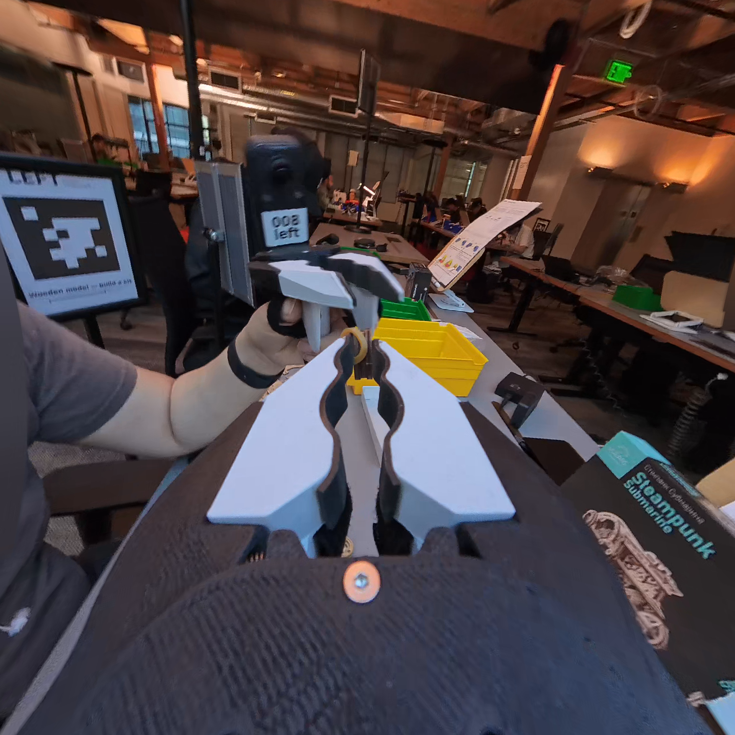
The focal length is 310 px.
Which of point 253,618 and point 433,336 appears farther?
point 433,336

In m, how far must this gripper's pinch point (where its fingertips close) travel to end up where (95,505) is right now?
0.580

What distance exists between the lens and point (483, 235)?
4.027ft

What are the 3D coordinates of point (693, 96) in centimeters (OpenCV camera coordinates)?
(443.8, -369.2, 420.3)

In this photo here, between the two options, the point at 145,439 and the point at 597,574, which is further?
the point at 145,439

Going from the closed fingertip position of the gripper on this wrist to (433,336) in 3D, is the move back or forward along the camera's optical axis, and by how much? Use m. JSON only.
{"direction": "forward", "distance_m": 0.676}

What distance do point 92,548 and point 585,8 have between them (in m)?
6.396

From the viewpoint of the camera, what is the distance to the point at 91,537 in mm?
537

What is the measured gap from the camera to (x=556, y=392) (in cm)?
230.8

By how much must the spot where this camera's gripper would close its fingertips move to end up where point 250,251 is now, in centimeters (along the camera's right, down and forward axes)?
(-27.0, -25.6, 56.4)

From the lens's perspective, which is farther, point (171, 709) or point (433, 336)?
point (433, 336)

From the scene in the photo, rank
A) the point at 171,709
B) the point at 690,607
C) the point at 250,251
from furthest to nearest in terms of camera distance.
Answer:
the point at 250,251 → the point at 690,607 → the point at 171,709

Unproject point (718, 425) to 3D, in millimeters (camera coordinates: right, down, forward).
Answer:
(1884, 309, 1656)

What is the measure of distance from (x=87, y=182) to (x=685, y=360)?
2297 millimetres

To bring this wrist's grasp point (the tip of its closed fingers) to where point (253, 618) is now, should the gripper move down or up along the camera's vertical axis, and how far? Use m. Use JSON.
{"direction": "down", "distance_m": 0.051}

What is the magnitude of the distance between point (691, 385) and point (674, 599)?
120.52 inches

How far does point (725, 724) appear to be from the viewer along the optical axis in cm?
28.1

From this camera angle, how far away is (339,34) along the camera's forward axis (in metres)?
3.774

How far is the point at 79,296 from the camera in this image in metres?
0.682

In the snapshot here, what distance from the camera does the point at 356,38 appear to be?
3.786m

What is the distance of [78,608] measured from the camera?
322 mm

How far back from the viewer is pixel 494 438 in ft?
0.269

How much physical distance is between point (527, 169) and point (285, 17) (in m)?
3.670

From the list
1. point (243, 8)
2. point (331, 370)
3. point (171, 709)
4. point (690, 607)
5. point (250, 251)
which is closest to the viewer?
point (171, 709)

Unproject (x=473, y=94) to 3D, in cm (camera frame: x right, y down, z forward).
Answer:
(141.6, -363.7, 411.1)

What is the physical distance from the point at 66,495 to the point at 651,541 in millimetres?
779

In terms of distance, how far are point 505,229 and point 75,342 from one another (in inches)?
49.44
